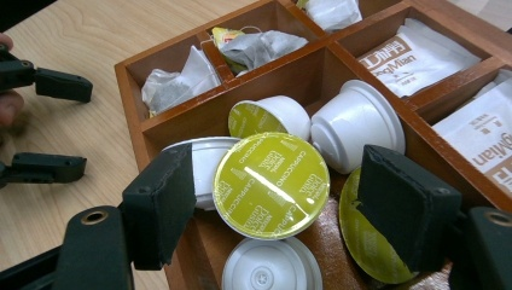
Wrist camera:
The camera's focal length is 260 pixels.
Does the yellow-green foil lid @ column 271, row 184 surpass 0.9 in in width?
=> yes
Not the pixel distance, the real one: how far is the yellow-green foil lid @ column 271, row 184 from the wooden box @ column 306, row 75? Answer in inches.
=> 3.3 in
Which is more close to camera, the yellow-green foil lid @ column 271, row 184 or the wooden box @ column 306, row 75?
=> the yellow-green foil lid
